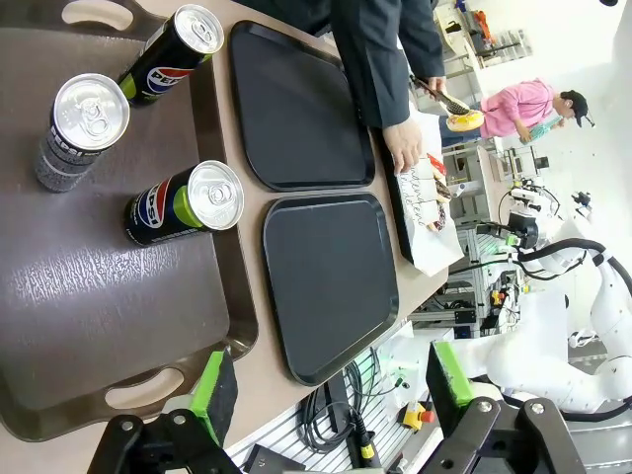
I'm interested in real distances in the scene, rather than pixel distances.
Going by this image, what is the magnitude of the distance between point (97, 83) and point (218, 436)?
208 millimetres

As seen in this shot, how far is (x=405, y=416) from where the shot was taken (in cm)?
99.8

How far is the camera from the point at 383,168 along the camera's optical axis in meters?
0.745

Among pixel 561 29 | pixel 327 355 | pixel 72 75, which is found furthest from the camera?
pixel 561 29

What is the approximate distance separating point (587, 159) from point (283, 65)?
394.4 cm

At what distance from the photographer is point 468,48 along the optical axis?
116.87 inches

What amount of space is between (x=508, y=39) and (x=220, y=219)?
4246mm

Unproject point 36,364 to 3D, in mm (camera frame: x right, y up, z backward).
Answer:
(-230, -101, -217)

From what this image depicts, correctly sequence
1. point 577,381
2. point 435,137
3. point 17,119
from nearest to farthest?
point 17,119, point 577,381, point 435,137

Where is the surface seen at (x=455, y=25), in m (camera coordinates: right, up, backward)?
(1.411, 2.176, -2.953)

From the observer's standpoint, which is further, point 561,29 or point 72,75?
point 561,29

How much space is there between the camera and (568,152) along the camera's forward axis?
10.299 feet

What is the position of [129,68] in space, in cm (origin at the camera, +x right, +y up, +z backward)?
(-17.4, 16.2, -27.7)

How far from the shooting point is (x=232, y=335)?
15.08 inches

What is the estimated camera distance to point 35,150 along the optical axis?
0.769ft

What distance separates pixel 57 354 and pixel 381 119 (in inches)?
23.72

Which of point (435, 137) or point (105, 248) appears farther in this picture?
point (435, 137)

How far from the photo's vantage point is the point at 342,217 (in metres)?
0.591

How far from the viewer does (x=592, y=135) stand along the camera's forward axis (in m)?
2.902

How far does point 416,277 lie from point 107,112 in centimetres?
73.6

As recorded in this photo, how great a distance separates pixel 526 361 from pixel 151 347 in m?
0.772

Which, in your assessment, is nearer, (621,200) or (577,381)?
(577,381)

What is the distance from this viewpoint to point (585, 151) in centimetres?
301.4
